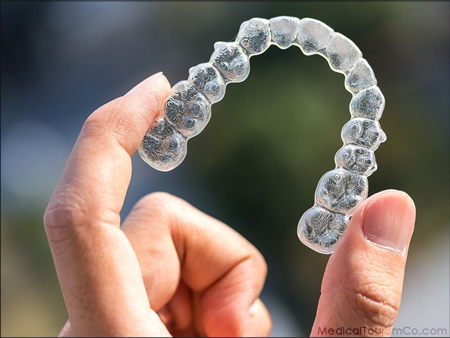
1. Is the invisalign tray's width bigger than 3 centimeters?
yep
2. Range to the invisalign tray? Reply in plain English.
The depth of the invisalign tray is 17.3 centimeters.
